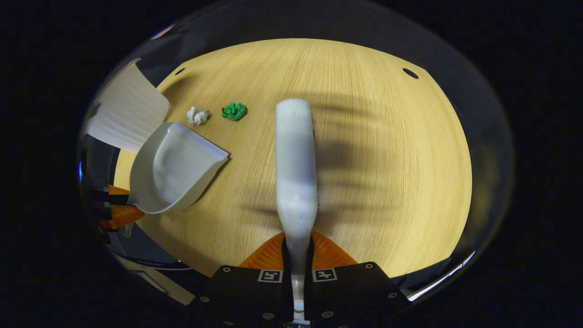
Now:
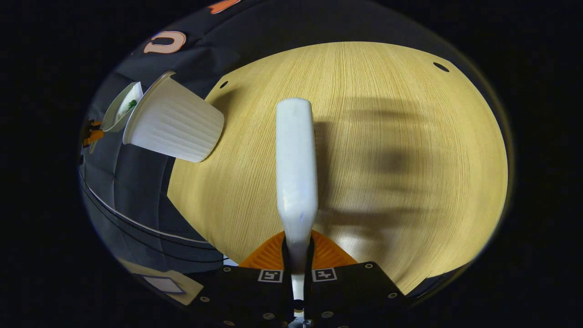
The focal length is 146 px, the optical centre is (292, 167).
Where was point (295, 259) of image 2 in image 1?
on the gripper
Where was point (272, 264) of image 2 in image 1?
on the gripper
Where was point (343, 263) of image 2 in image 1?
on the gripper
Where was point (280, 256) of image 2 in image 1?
on the gripper
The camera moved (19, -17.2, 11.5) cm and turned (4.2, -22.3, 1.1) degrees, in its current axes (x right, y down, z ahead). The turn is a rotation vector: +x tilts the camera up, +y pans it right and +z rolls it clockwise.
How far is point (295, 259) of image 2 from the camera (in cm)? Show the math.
Match in image 1: it moves with the camera, so can't triangulate
Estimated depth: about 9.6 cm
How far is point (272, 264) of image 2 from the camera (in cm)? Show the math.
Match in image 1: it moves with the camera, so can't triangulate
Estimated depth: about 7.8 cm
